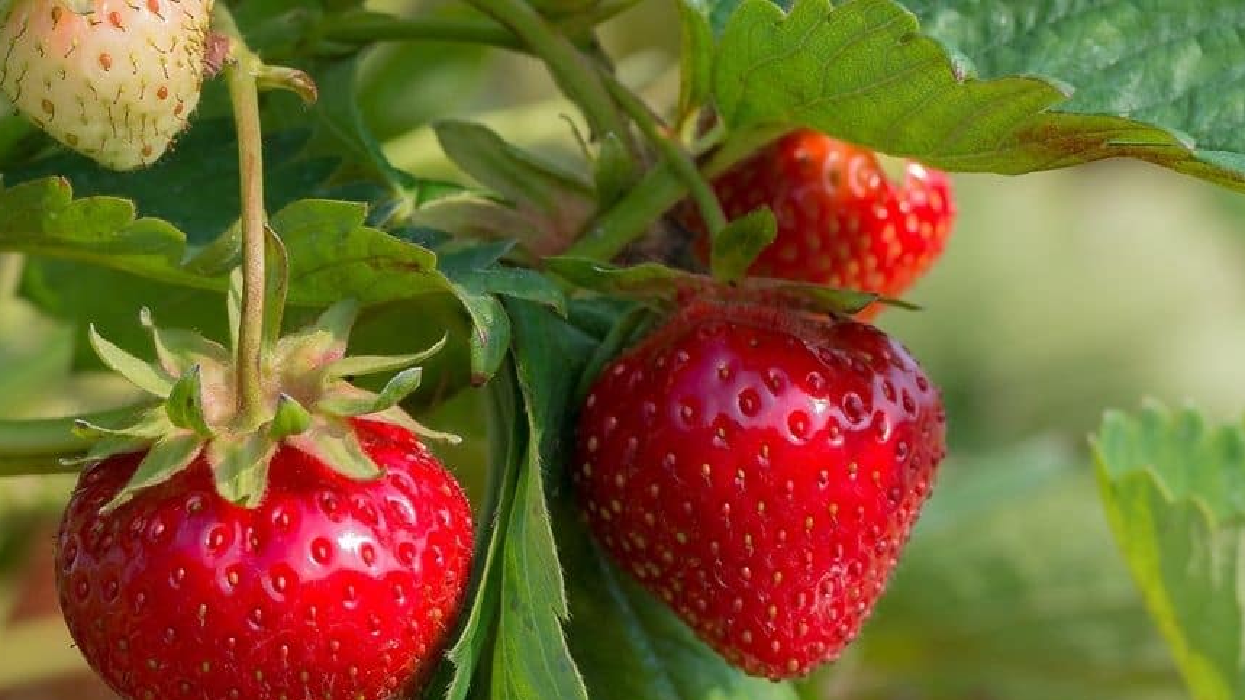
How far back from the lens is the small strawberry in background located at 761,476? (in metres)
0.274
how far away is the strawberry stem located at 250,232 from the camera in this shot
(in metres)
0.246
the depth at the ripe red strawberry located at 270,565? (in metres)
0.254
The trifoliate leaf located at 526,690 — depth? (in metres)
0.249
